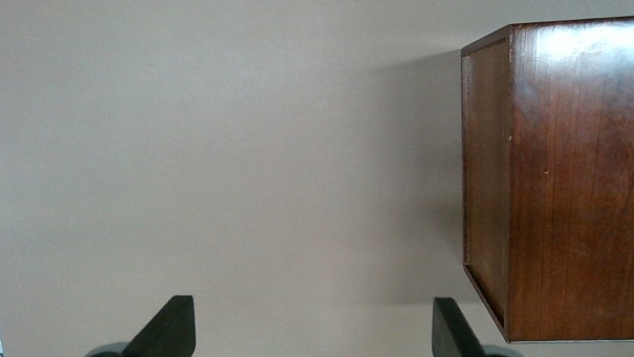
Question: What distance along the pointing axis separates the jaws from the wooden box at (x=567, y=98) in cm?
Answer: approximately 25.3 cm

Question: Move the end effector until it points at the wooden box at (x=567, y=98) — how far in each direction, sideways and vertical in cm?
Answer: right 24.0 cm, then up 10.8 cm

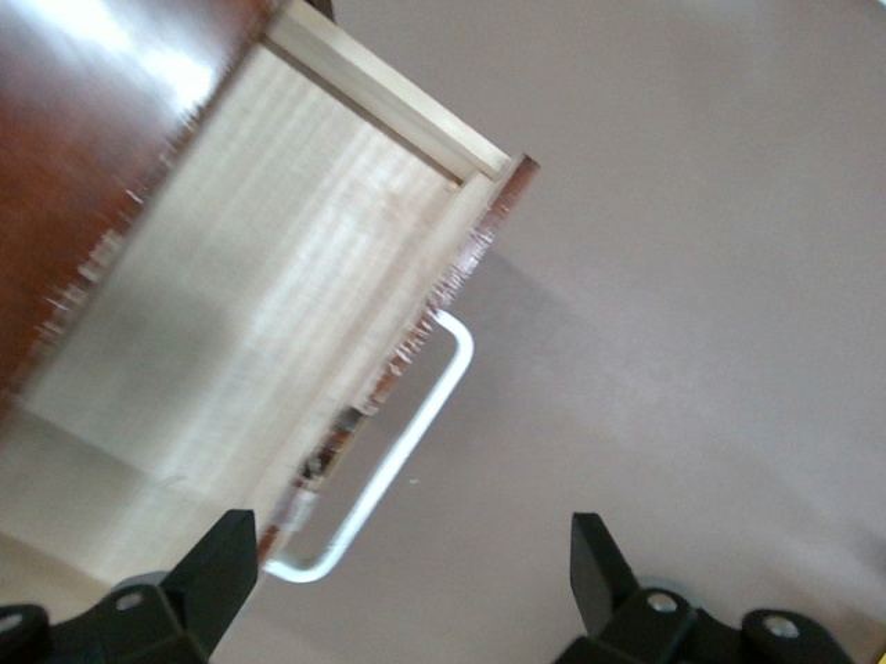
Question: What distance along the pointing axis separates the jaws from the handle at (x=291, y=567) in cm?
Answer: approximately 9.8 cm

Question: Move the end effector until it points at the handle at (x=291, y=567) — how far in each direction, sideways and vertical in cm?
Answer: left 6.8 cm, then down 6.2 cm

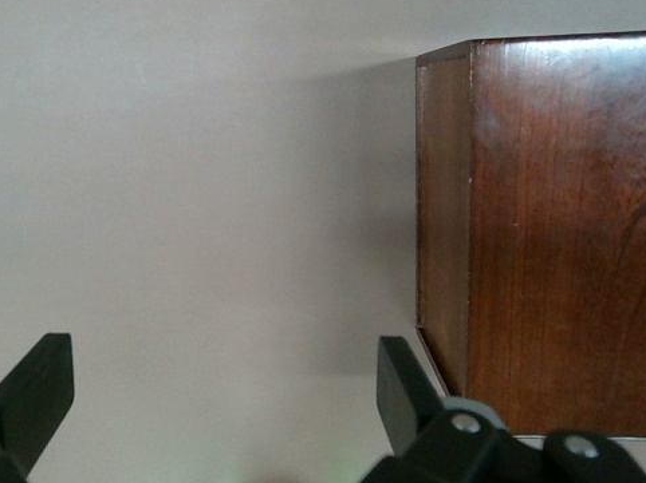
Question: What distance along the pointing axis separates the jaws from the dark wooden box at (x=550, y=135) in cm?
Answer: approximately 25.6 cm

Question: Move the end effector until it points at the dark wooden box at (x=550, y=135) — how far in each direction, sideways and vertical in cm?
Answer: right 24.4 cm, then up 6.6 cm

